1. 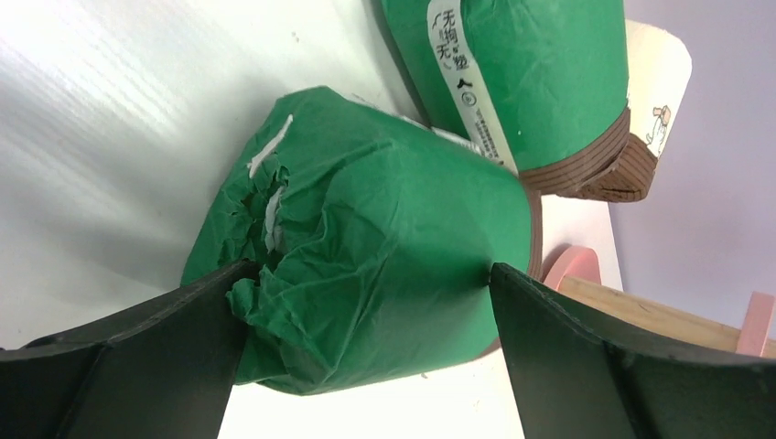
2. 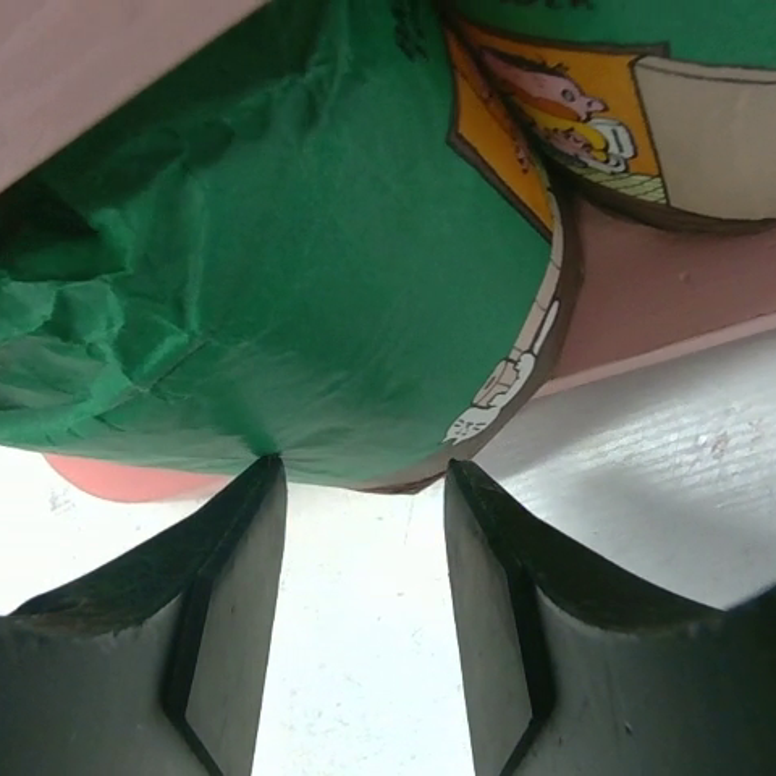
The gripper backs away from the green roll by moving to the right.
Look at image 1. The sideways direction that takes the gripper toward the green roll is right.
